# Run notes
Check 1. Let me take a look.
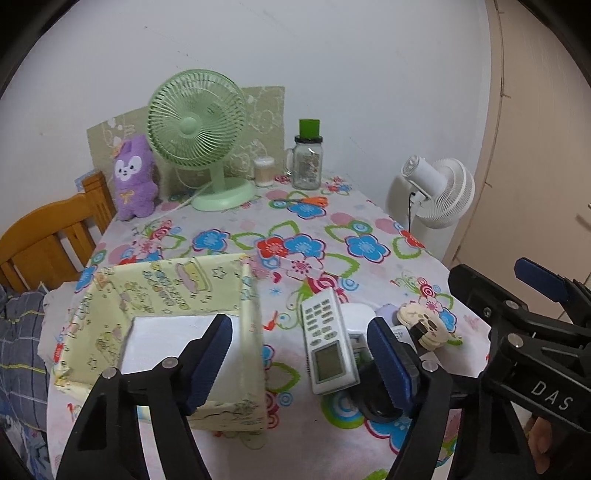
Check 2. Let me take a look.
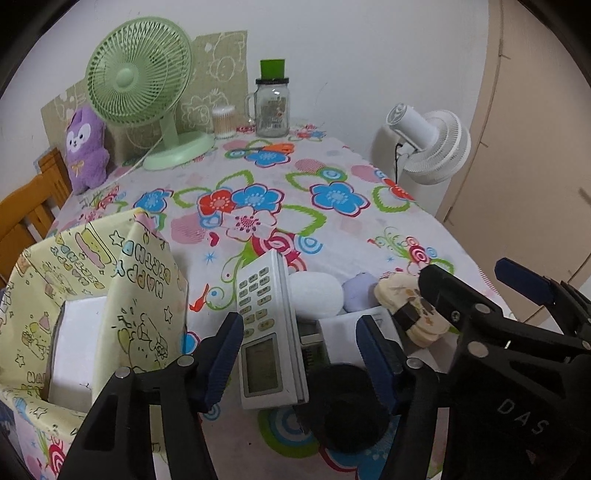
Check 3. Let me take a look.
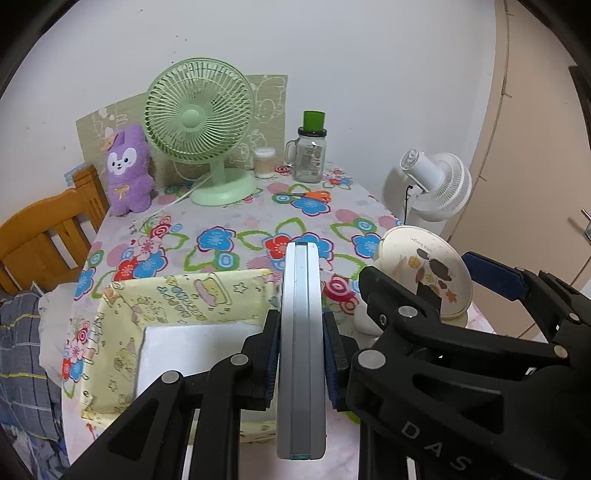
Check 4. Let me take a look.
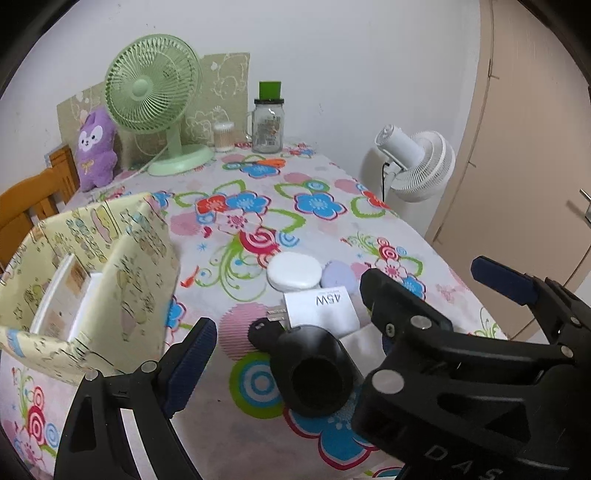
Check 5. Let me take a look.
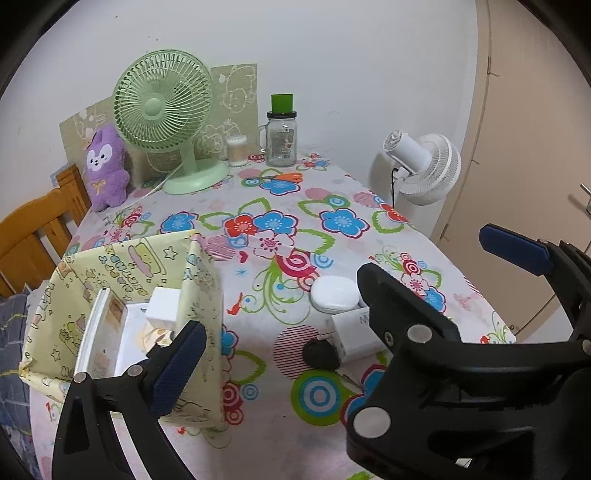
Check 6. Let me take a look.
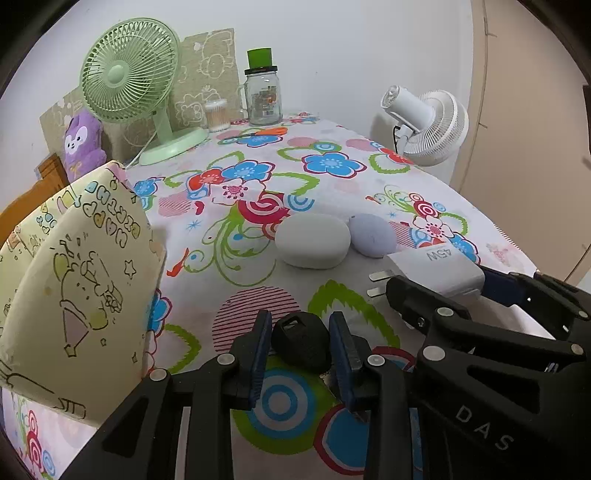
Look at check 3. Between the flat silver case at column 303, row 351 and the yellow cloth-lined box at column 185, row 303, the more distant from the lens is the yellow cloth-lined box.
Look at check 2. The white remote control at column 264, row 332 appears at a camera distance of 6 inches.
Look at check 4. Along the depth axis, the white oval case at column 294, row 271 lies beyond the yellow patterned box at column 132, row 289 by 4 inches.
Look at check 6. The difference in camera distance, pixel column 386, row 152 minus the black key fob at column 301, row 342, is 8 inches.
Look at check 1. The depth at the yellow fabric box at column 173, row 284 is 9 inches.
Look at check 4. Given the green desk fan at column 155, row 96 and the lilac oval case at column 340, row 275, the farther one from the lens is the green desk fan.
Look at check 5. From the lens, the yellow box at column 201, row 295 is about 7 inches away.
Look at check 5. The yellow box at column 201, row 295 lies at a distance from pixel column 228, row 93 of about 23 inches.
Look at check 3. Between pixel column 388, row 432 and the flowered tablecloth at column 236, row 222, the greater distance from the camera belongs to the flowered tablecloth at column 236, row 222.
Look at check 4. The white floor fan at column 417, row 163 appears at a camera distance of 25 inches.
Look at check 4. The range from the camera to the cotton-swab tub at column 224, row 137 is 20 inches.
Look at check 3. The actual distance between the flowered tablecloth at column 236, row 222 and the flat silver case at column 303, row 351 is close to 15 inches.
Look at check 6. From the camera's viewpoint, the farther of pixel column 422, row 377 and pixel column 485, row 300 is pixel column 485, row 300.
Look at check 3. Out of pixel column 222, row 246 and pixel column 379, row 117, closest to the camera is pixel column 222, row 246.
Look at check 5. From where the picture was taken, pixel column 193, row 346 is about 4 inches away.
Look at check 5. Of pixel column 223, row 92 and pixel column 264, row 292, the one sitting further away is pixel column 223, row 92.
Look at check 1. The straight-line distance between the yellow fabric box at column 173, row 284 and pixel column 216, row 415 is 6 inches.
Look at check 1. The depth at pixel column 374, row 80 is 21 inches.
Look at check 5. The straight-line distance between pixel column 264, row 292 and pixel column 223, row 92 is 22 inches.
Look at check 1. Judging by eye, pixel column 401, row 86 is 23 inches from the camera.
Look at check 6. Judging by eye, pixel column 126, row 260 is 5 inches from the camera.
